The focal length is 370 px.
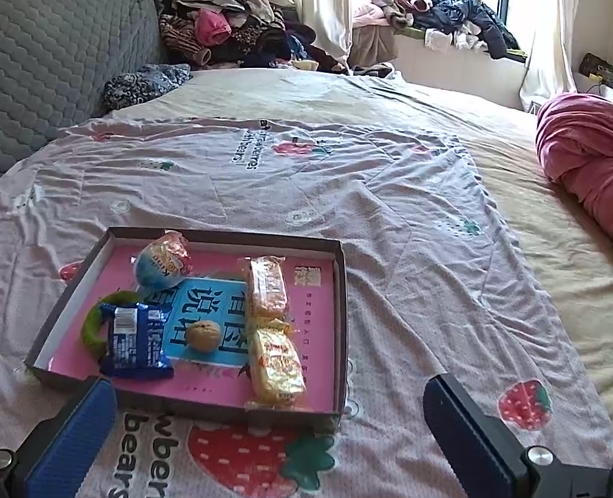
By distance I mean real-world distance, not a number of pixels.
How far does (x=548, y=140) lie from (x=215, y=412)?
842 millimetres

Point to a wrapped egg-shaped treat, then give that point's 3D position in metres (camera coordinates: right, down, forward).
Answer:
(164, 262), at (-0.153, 0.014, 0.380)

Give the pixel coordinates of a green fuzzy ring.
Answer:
[92, 326]

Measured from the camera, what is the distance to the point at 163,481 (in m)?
0.237

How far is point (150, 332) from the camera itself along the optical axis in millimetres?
317

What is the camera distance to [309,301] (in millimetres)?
406

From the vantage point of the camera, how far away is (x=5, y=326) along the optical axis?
0.330 meters

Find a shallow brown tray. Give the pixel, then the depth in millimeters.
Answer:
[344,320], 357 millimeters

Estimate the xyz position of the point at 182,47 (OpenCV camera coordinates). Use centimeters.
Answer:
(-54.2, -93.7, 146.5)

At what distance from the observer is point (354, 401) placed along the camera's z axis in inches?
12.52

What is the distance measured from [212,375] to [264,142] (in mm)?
545

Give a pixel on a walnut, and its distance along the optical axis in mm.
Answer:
[204, 335], 329 mm

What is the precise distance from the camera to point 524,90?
2.359 m

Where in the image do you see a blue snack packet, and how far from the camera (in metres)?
[136,341], 0.307 metres

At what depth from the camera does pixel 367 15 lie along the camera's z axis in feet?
7.053

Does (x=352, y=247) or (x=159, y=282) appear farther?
(x=352, y=247)

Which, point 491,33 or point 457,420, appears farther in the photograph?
point 491,33

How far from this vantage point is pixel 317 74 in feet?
4.658

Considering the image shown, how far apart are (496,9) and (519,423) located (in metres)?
3.570

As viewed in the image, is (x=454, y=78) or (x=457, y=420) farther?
(x=454, y=78)

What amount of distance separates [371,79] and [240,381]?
1400 mm

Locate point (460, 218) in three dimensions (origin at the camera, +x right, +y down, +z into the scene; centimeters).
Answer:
(24.7, -5.1, 56.0)
